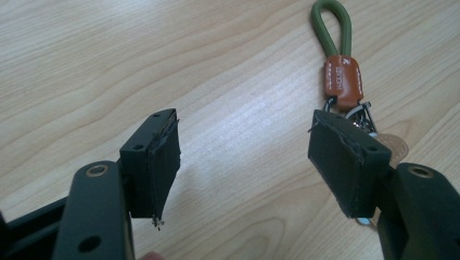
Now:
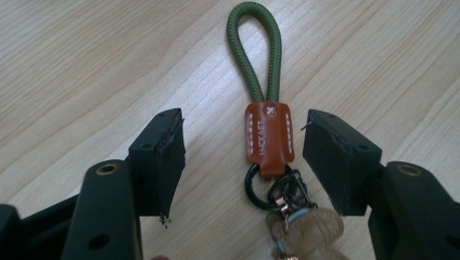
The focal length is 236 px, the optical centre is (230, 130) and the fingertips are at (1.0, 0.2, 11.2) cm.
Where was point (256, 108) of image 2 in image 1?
[335, 59]
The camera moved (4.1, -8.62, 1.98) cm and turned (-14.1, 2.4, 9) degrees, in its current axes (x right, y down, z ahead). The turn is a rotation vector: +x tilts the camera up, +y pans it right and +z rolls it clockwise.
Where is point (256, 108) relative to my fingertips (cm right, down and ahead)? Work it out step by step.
Same point in image 1: (335, 59)
Lens distortion: small
Without the rotation = (335, 59) rotated by (14.1, -2.4, -9) degrees = (317, -26)
Parallax in y = -26 - 108 = -134 px
Pixels from centre = -26 - 130 = -156 px
Depth = (focal length * move down - pixels from centre * move ahead) / parallax = (236 * (-8.62) - (-156) * 1.98) / (-134) = (-2034.32 - (-308.88)) / (-134) = -1725.44 / (-134) = 12.9 cm
Right of the camera = (x - centre x) * depth / focal length = (256 - 230) * 12.9 / 236 = 1.4 cm
Down from the camera = (y - centre y) * depth / focal length = (108 - 130) * 12.9 / 236 = -1.2 cm
Offset = (right, down, depth) - fingertips = (1.4, -1.2, 12.9) - (1.0, 0.2, 11.2) = (0.4, -1.4, 1.7) cm
Between the fingers? no
